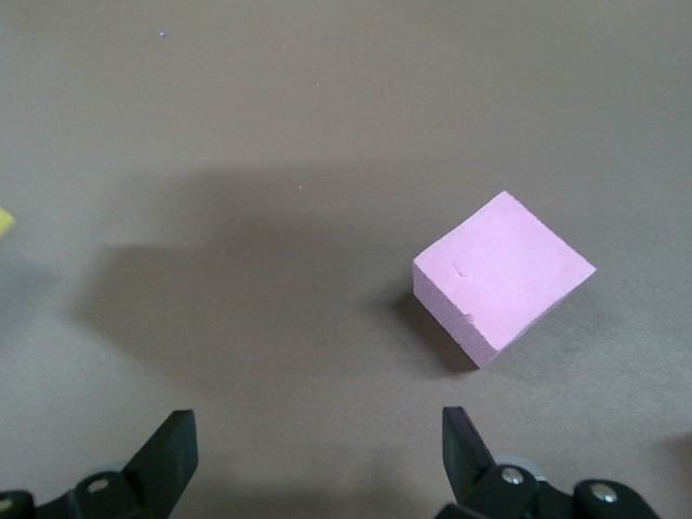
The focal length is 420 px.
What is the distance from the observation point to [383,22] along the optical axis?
36.0 centimetres

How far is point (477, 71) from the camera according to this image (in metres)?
0.324

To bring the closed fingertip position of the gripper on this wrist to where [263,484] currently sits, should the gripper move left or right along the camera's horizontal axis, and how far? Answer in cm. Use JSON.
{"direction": "left", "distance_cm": 3.7}

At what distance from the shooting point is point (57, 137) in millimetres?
362

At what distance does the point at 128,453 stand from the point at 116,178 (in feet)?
0.686

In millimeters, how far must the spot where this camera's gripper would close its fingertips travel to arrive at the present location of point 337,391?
85

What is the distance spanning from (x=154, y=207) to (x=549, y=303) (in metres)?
0.281

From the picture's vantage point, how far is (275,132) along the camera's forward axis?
13.02 inches

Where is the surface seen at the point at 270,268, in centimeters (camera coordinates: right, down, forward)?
(-5.3, 0.5, 28.7)

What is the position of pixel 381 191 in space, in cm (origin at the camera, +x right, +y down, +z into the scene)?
(2.3, -4.9, 29.7)

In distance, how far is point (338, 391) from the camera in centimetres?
24.7

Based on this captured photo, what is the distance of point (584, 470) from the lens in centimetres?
21.6

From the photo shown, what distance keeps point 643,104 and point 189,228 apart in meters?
0.337

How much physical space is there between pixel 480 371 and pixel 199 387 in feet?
0.564

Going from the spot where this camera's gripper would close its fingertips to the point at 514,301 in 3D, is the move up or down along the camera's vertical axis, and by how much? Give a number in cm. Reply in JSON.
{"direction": "up", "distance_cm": 4.1}

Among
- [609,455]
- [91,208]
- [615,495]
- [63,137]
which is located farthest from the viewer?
[63,137]

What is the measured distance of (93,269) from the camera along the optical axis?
1.007 ft

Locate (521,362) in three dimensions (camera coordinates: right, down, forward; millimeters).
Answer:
(100, 59, 240)

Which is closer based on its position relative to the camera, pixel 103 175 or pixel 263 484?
pixel 263 484

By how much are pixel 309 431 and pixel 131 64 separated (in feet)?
1.193

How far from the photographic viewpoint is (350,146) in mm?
316

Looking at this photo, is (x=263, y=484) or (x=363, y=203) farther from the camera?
(x=363, y=203)

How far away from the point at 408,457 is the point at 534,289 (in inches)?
4.50

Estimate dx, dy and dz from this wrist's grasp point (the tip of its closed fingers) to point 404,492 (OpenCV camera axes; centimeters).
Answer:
(4.1, 6.4, 5.9)

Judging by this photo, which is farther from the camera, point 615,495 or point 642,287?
point 642,287

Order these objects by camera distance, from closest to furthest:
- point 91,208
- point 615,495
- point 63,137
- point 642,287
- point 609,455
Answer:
point 615,495, point 609,455, point 642,287, point 91,208, point 63,137

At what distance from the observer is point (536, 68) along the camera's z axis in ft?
1.040
